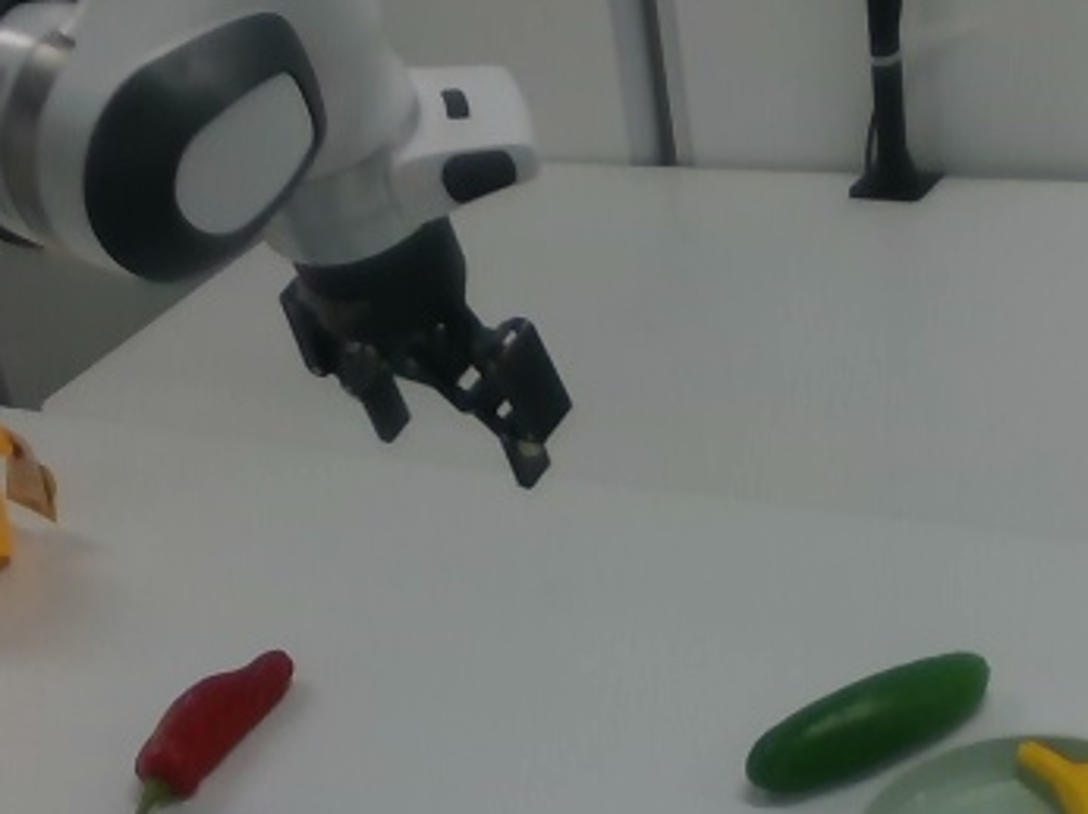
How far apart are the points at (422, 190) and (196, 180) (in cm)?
13.3
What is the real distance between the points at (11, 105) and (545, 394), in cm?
29.1
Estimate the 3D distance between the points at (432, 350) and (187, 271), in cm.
17.8
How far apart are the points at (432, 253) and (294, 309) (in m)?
0.112
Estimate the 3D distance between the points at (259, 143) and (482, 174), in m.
0.127
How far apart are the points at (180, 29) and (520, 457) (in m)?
0.299
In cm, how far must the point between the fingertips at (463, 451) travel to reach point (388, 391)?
5.1
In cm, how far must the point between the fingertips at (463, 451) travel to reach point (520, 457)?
5.4
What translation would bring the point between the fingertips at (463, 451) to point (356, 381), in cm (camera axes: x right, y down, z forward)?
-5.2, -3.3, -2.3
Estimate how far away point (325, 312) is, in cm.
87.5
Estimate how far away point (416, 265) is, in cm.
85.4
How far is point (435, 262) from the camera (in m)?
0.862
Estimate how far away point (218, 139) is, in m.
0.711
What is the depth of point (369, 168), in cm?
80.1
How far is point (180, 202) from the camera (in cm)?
70.9
